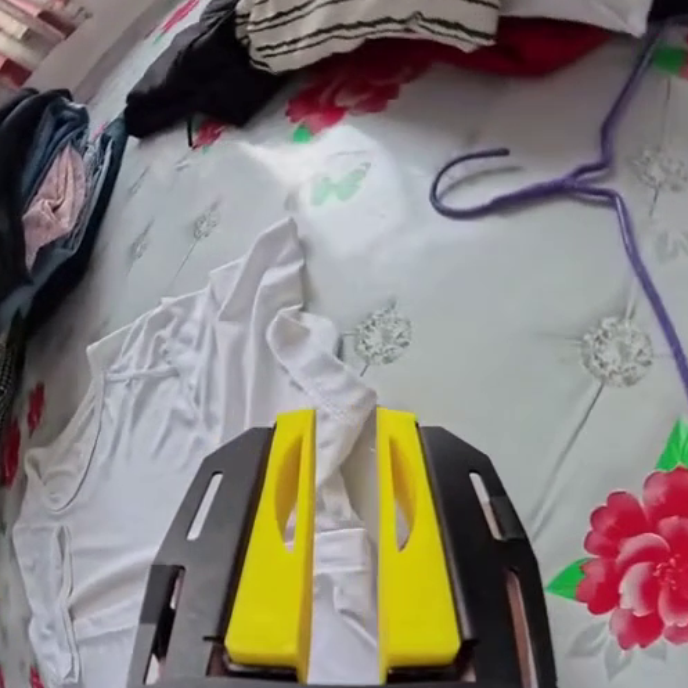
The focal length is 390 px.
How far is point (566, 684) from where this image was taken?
0.336ft

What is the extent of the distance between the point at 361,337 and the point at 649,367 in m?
0.141

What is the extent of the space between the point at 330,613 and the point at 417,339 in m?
0.146

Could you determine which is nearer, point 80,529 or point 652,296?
point 652,296

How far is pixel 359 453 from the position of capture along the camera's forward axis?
18.9 cm

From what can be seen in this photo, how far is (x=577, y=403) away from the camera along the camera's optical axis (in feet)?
0.484

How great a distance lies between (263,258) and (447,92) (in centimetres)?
17.6

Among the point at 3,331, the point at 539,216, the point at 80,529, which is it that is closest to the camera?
the point at 539,216

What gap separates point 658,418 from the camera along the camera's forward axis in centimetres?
12.9

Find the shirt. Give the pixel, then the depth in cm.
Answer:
[143,422], 27.6 cm

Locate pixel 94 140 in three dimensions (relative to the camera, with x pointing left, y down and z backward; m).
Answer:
(0.386, -0.348, -0.514)

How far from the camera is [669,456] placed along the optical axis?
0.122m

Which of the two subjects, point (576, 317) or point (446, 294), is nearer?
point (576, 317)

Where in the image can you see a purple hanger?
[654, 298]

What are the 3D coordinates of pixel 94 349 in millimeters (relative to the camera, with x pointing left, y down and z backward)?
(238, -4, -328)

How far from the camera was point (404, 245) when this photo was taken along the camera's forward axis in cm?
21.6

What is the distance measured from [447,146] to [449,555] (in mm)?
235

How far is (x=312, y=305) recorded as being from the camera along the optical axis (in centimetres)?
23.3

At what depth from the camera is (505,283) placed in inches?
7.14
